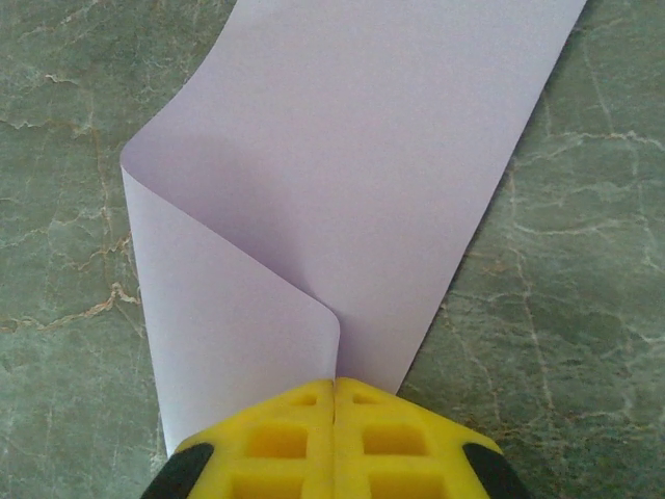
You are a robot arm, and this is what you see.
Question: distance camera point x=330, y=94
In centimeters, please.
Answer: 10.7 cm

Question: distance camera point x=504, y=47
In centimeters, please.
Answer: 9.1 cm

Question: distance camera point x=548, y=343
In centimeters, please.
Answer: 8.0 cm

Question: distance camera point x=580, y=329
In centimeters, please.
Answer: 7.8 cm

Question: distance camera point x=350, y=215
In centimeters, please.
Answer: 9.9 cm

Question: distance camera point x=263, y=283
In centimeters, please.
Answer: 10.7 cm

